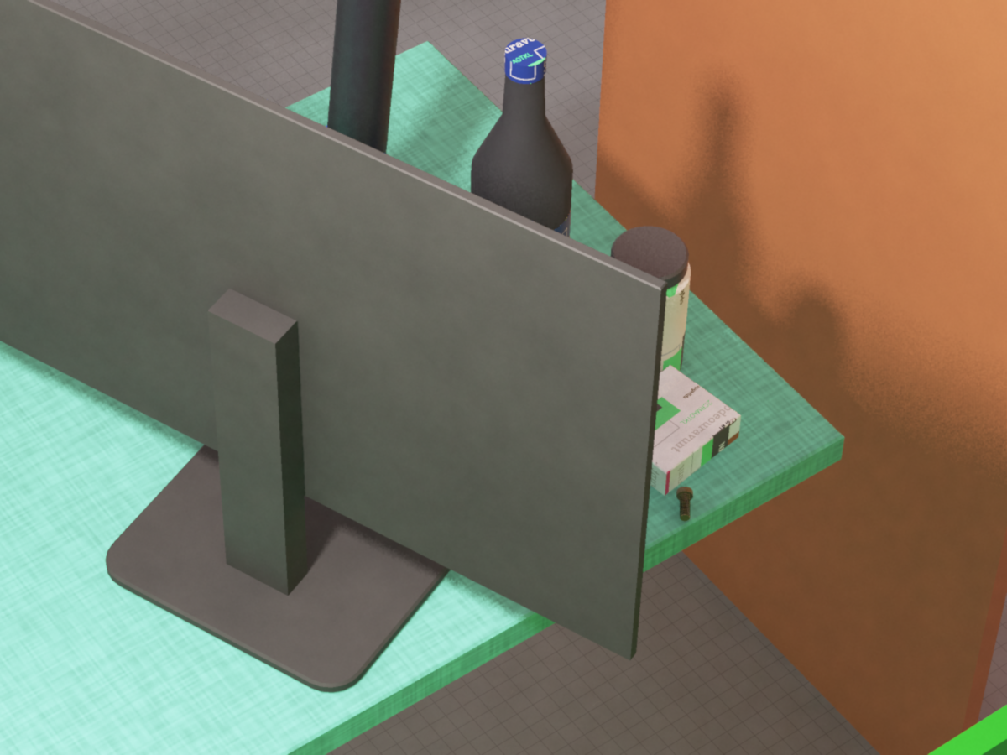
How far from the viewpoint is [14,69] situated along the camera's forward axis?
6.791ft

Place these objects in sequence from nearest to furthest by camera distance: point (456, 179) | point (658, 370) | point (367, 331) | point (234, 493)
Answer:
point (658, 370), point (367, 331), point (234, 493), point (456, 179)

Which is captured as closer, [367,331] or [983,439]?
[367,331]

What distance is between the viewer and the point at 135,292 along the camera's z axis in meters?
2.163

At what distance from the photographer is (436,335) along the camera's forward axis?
2001 millimetres

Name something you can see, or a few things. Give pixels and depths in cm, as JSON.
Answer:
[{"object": "monitor", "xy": [321, 357], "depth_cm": 208.9}]

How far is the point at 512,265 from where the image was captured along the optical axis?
6.272ft

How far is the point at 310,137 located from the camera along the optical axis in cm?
194.1

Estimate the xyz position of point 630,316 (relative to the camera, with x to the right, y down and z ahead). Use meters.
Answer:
(0.077, -0.037, 1.880)

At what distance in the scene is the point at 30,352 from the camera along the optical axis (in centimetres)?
229.3

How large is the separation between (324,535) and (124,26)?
5.063 feet

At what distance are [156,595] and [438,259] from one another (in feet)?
1.447

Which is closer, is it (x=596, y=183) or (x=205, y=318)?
(x=205, y=318)

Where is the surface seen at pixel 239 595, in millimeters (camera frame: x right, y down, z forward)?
(-192, 158, 2260)

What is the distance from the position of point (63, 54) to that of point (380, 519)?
1.309 ft

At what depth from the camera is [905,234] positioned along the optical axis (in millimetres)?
2580

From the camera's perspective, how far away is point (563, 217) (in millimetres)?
2322

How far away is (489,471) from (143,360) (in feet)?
0.977
